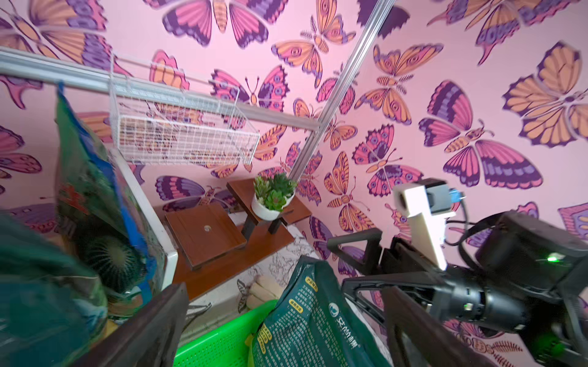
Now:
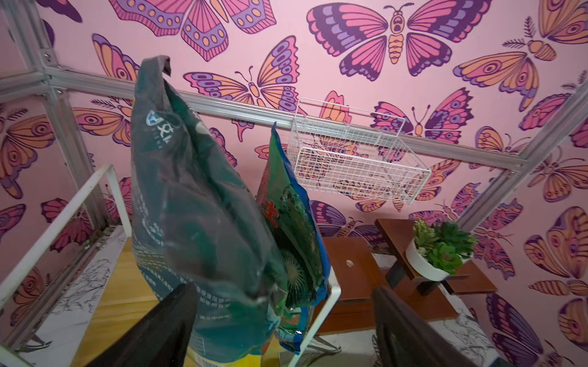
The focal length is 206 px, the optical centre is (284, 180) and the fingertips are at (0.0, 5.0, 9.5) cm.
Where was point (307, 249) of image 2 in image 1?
[122, 226]
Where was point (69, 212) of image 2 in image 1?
out of view
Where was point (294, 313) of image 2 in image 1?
[132, 294]
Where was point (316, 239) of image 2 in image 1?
[125, 215]
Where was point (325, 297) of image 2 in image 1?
[162, 266]
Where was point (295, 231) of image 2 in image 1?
[109, 212]
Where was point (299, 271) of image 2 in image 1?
[126, 251]
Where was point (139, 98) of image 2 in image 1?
out of view
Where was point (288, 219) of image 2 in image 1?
[97, 201]
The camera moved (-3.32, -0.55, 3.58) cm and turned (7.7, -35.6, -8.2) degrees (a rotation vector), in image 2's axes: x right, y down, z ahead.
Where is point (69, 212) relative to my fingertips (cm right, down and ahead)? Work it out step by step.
Same point in image 1: out of view, so can't triangulate
Estimated depth: about 22.2 cm
Right of the camera: about -23.2 cm
Down from the camera: about 3.2 cm
Offset = (right, down, depth) - fingertips = (-23.2, 3.2, 22.2) - (0.0, 5.0, 9.5) = (-23.2, -1.8, 12.7) cm
Between the fingers? no
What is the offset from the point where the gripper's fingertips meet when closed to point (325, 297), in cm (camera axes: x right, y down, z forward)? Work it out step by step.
Same point in image 1: (162, 266)
Lens distortion: small
With the camera's turn undone = (162, 266) rotated by (-7.7, 35.6, 8.2) degrees = (288, 276)
Disparity in x = 288 - 325 = -37 px
Pixels from centre = 288 - 284 = 4 px
Depth = (focal length * move right - pixels from centre * move ahead) / disparity = (206 * (-3.32) - 4 * 3.58) / (-37) = (-683.92 - 14.32) / (-37) = -698.24 / (-37) = 18.9 cm
Right of the camera: about 3.7 cm
Down from the camera: about 10.1 cm
Offset = (right, down, depth) - fingertips = (3.7, 10.1, 18.9) - (0.0, 5.0, 9.5) = (3.7, 5.1, 9.4) cm
Between the fingers? no
